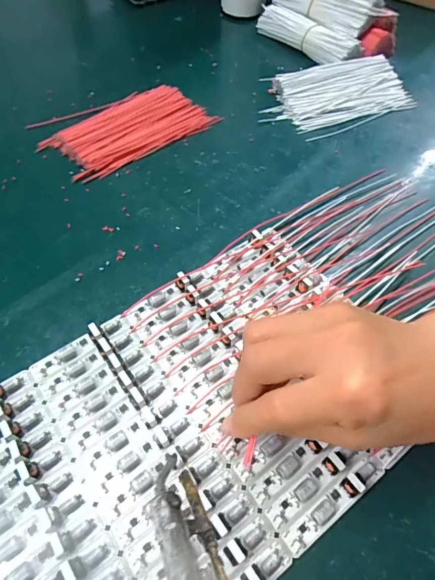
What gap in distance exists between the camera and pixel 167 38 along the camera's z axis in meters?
0.536

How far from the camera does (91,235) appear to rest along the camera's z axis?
34.3 centimetres

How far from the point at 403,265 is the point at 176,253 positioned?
0.624 feet

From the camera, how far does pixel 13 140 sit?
40.2 cm

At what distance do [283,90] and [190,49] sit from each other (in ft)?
0.524

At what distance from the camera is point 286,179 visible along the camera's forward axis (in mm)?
388

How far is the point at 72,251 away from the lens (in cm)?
33.5

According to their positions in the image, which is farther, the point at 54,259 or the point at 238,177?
the point at 238,177

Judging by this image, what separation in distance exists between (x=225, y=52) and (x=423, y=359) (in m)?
0.479

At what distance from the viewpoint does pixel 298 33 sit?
1.661ft

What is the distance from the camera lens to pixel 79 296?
0.312 meters

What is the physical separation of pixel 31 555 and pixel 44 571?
12 millimetres

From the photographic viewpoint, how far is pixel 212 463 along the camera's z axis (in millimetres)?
239

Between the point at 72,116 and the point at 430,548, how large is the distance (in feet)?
1.583

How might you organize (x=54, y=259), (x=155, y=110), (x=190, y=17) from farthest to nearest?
(x=190, y=17) → (x=155, y=110) → (x=54, y=259)

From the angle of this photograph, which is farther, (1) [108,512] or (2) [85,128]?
(2) [85,128]

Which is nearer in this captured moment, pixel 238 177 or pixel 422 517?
pixel 422 517

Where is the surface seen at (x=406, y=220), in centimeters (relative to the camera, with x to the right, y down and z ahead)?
(17.0, -6.2, 35.4)

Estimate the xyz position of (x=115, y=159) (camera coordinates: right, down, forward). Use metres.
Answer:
(-0.101, -0.130, 0.392)

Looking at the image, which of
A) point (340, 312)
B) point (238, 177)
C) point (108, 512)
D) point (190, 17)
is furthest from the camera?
point (190, 17)

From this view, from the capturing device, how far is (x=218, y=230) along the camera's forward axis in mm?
351

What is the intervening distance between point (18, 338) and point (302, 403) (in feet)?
0.709

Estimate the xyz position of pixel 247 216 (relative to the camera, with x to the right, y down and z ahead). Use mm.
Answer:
(27, -67, 359)
